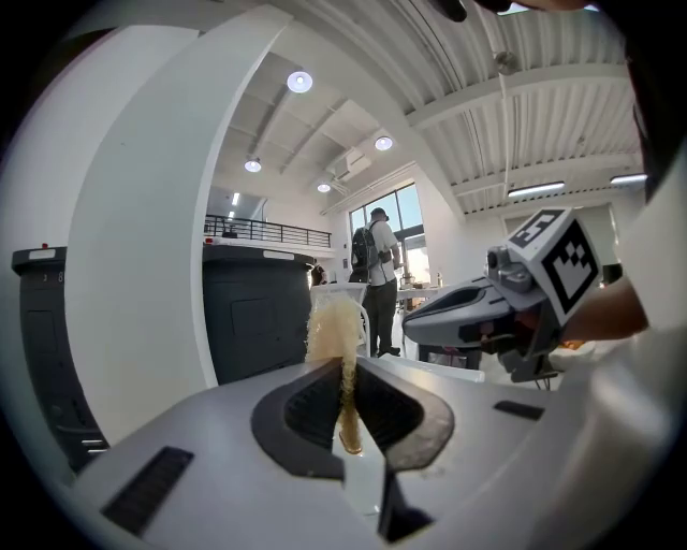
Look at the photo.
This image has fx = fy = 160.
(1) Quick one: point (237, 210) or point (308, 190), which is farther out from the camera? Return JSON.
Solution: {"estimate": "point (308, 190)"}
(2) Taking depth into account, what's the distance between point (272, 212) and point (308, 190)? Give it in m. Roughly is fine. Return JSON.
Solution: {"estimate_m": 2.1}
(3) I'm trying to tell which is farther from the camera, point (247, 276) or point (272, 212). Return JSON.
Solution: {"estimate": "point (272, 212)"}
(4) Say which is nearer to the lens: point (262, 274) or point (386, 147). Return JSON.
Solution: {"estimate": "point (262, 274)"}
(5) How far back from the lens is point (288, 154)? Give it in m. Roughly is fine. Return JSON.
Solution: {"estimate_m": 5.0}
(6) Judging from the image, how far is point (237, 210) from point (262, 274)? Give it in m. Roughly is fine. Return JSON.
Solution: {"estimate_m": 6.5}
